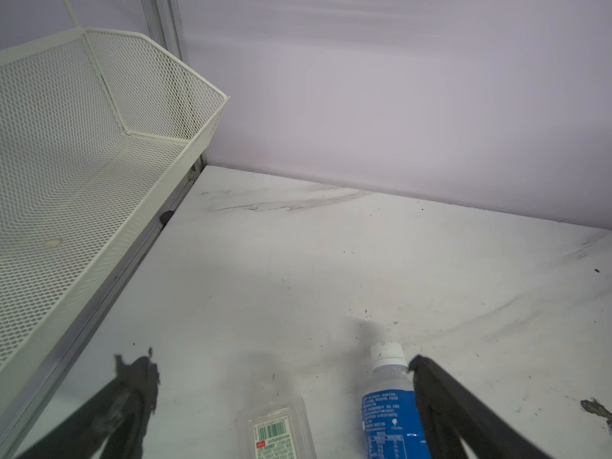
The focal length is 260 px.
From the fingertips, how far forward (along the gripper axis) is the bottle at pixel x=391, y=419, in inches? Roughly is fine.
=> Roughly 2 inches.
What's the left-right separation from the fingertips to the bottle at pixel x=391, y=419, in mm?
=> Just about 78 millimetres right.
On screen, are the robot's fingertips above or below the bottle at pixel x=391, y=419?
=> The robot's fingertips appear above the bottle at pixel x=391, y=419 in the image.
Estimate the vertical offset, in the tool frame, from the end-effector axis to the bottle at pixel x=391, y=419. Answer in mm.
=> It's 121 millimetres down.
